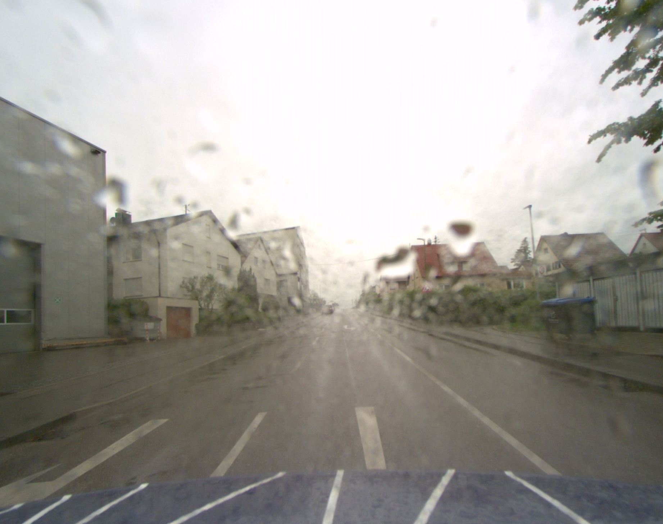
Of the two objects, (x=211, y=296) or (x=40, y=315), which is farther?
(x=211, y=296)

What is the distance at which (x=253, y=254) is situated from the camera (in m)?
46.5

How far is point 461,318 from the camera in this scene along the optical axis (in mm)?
21278

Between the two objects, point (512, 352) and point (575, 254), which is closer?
point (512, 352)

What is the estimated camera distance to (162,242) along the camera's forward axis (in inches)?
1008

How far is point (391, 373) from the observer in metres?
7.45

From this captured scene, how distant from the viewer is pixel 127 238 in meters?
26.7

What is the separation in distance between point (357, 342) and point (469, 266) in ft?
111

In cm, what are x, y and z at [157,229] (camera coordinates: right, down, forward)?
(-1285, -228, 2532)

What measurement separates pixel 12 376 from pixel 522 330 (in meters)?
17.7

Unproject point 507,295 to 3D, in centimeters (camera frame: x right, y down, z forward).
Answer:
(1153, 224, 2091)

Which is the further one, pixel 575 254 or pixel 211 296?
pixel 575 254

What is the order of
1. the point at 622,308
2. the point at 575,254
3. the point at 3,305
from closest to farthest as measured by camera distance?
the point at 622,308
the point at 3,305
the point at 575,254

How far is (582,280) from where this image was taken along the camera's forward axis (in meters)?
11.6

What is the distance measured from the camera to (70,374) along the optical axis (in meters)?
8.85

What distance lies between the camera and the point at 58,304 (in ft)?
52.6

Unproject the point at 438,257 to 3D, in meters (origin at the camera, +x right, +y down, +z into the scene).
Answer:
(14.88, -0.44, 45.39)

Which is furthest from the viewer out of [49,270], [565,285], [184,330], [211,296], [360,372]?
[211,296]

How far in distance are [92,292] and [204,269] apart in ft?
37.3

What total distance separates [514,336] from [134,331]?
63.0 ft

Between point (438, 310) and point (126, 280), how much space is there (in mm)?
24002

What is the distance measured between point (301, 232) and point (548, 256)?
141 ft

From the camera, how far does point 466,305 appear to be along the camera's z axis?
21.1 m
